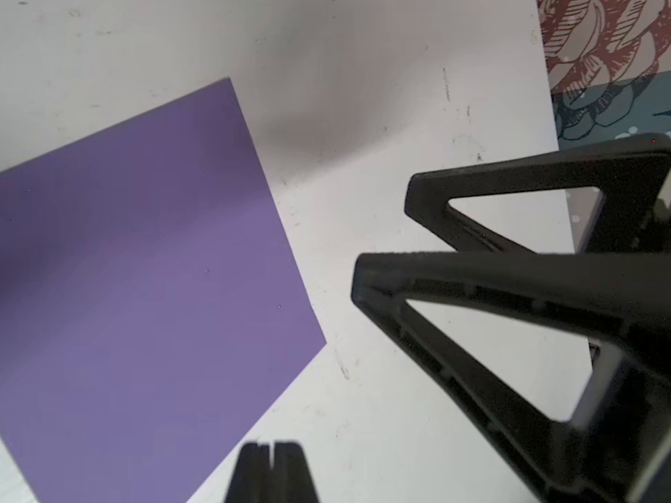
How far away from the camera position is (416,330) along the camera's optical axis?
0.427ft

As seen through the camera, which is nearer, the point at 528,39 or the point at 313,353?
the point at 313,353

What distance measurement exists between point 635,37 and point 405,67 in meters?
0.357

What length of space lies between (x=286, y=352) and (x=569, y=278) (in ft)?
0.412

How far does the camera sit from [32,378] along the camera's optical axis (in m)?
0.126

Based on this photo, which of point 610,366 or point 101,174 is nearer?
point 610,366

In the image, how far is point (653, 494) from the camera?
0.340 feet

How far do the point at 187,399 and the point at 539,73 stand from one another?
44.1 cm

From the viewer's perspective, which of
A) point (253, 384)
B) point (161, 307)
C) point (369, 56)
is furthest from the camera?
point (369, 56)

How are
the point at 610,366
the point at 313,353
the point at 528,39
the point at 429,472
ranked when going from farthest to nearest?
the point at 528,39 > the point at 429,472 > the point at 313,353 > the point at 610,366

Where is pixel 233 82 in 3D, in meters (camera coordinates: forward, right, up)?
(0.179, -0.041, 0.064)

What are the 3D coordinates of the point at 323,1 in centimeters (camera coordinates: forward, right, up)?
(22.1, -0.7, 11.6)

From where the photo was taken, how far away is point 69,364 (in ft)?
0.440

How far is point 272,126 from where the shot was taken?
19.5 cm

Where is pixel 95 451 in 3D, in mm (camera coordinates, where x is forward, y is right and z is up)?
(141, -73, -56)

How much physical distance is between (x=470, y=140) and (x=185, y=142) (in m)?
0.238

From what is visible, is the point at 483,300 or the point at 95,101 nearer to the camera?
the point at 483,300

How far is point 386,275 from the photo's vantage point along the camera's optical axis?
12.7cm

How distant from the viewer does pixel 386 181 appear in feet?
0.858

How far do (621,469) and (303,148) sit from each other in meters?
0.151

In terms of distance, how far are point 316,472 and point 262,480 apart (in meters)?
0.143

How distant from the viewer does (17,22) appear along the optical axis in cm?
11.8

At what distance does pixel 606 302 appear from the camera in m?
0.098
